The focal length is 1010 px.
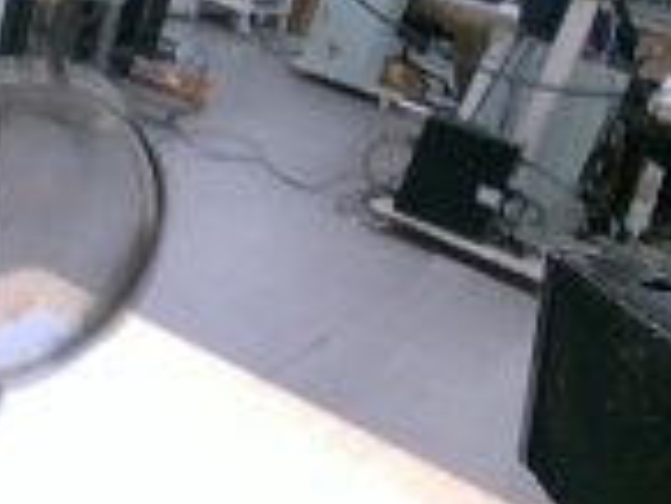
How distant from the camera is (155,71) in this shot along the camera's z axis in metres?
4.157

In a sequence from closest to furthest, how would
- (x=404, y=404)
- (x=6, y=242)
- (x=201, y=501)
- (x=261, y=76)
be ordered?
(x=6, y=242)
(x=201, y=501)
(x=404, y=404)
(x=261, y=76)

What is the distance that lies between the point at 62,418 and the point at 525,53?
3.354 metres

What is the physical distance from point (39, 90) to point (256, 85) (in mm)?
4799

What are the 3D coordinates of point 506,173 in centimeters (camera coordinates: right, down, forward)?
(49.7, -24.0, 326.6)

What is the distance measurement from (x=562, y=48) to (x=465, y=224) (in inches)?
27.10

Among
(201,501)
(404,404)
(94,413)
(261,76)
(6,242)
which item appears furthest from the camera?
(261,76)

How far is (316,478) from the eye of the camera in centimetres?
63.7

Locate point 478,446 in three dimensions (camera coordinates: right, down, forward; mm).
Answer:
(290, 414, 2249)

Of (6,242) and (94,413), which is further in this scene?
(94,413)

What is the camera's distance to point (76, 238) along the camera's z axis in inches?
7.86

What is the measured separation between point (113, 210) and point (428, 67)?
5154 millimetres

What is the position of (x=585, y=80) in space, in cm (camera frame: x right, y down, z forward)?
(78.6, -56.0, 355.9)

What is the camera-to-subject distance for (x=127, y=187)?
20.0 centimetres

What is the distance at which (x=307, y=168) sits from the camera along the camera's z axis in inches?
152.48

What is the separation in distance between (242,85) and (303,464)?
14.099ft

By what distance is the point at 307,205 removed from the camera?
3426 millimetres

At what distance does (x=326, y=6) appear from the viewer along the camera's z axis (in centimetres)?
530.4

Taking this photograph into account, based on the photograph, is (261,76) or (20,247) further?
(261,76)

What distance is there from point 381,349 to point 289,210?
906 mm

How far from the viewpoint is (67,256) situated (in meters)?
0.200

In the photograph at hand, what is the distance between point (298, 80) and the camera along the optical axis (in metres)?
5.289
